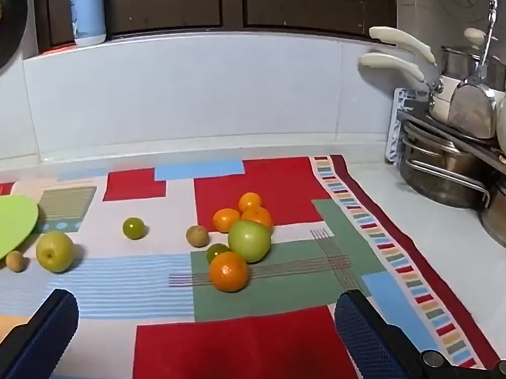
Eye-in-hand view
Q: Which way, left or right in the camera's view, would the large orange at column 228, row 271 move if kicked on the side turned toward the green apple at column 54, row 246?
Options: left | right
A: right
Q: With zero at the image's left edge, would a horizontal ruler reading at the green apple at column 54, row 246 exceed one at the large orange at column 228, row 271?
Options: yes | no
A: no
